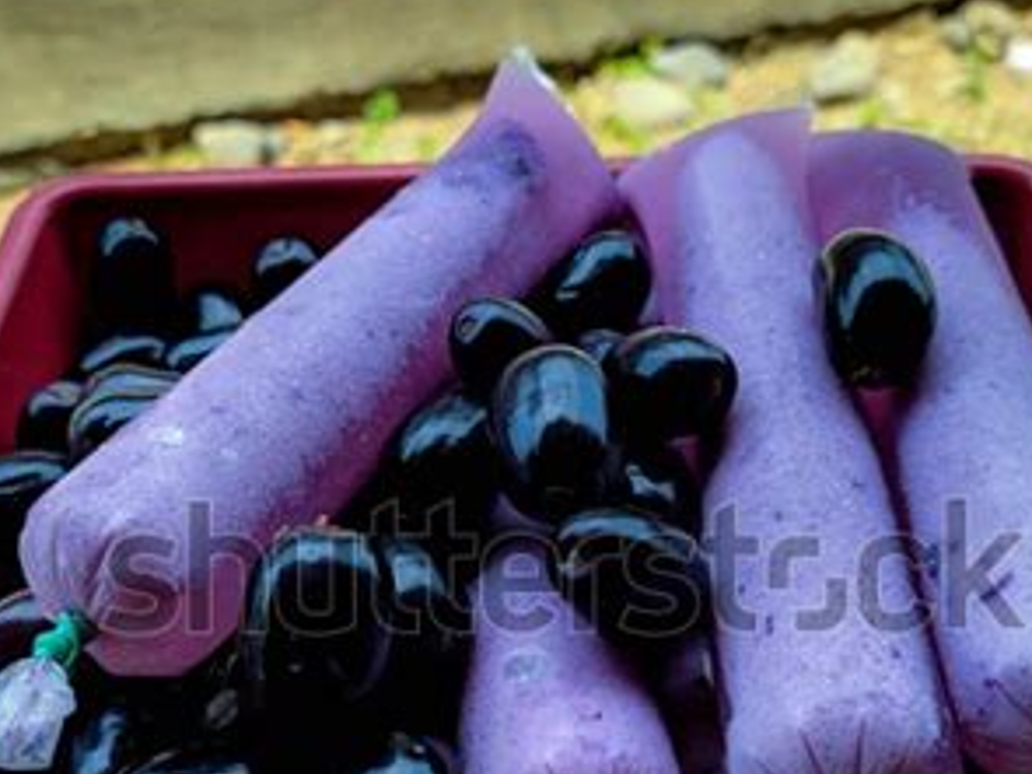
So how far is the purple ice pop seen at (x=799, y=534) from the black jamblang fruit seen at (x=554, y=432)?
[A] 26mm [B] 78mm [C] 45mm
C
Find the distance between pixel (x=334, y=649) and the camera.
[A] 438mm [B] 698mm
A
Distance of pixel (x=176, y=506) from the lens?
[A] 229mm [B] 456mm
B
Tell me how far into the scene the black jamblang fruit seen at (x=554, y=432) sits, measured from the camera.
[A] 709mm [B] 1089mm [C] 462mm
C
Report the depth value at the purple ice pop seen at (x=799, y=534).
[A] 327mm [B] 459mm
B
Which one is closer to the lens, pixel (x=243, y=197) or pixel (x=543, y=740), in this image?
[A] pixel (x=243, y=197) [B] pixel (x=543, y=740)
B
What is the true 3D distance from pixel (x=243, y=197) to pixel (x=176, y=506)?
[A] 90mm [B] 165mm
B
